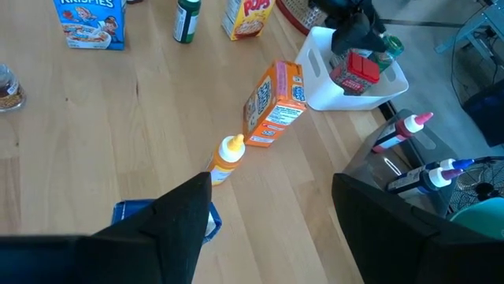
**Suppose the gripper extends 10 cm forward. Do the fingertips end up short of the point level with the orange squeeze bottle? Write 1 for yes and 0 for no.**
1

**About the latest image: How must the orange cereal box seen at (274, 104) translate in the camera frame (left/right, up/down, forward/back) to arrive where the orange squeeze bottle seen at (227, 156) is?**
left 5.4 cm / down 6.1 cm / back 3.1 cm

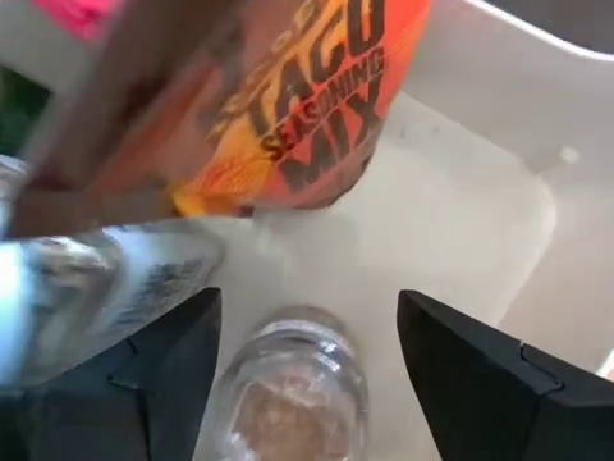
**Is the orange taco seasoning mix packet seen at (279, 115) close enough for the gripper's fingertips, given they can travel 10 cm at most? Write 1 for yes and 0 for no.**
1

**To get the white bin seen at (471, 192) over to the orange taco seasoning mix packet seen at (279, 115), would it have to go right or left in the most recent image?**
left

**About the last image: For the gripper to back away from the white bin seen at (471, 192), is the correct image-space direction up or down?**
down

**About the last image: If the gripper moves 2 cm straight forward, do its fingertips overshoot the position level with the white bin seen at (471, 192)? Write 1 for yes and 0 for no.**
0

